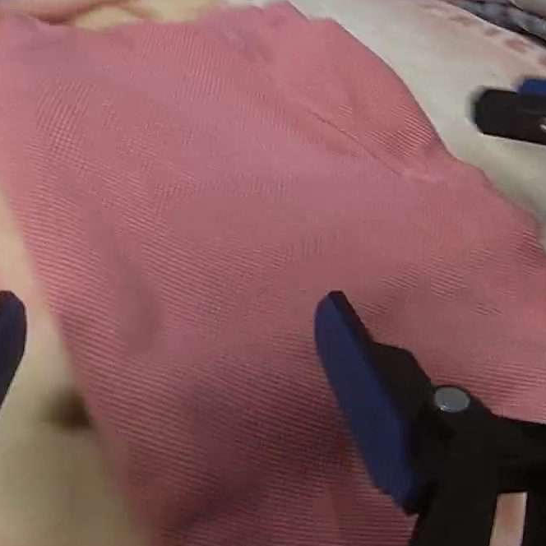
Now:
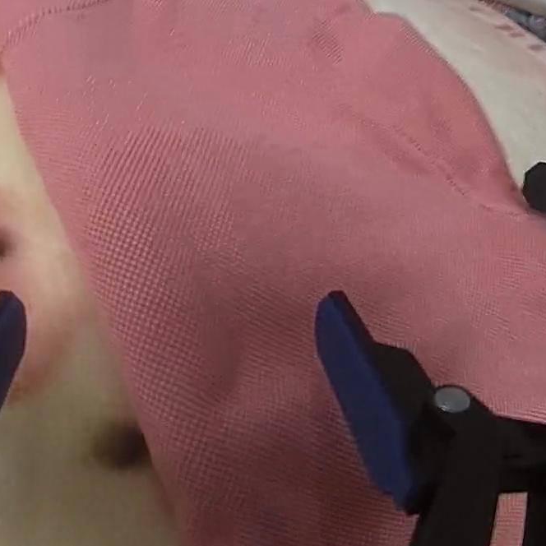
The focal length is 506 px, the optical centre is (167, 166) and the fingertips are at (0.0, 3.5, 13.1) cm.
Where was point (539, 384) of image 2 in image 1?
[510, 348]
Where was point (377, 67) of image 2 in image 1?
[313, 69]
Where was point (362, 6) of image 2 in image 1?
[297, 16]
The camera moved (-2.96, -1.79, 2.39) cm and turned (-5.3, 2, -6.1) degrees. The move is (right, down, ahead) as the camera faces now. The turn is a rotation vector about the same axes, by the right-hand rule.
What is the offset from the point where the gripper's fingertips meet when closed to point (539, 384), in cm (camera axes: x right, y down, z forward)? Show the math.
Match in image 1: (510, 348)
Lens distortion: too large to triangulate
Estimated depth: about 12.5 cm
Right of the camera: about 12.7 cm
Down from the camera: about 7.4 cm
From the fingertips = (right, down, depth) - fingertips = (12.7, 7.4, 12.5) - (0.0, 3.5, 13.1) = (12.7, 3.9, -0.6) cm
Would closing now pinch that exact spot? no
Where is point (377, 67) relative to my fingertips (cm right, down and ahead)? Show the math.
Match in image 1: (313, 69)
Lens distortion: too large to triangulate
Estimated depth: about 22.0 cm
Right of the camera: about 9.9 cm
Down from the camera: about -4.7 cm
From the fingertips = (right, down, depth) - fingertips = (9.9, -4.7, 22.0) - (0.0, 3.5, 13.1) = (9.9, -8.2, 8.9) cm
Would closing now pinch that exact spot? no
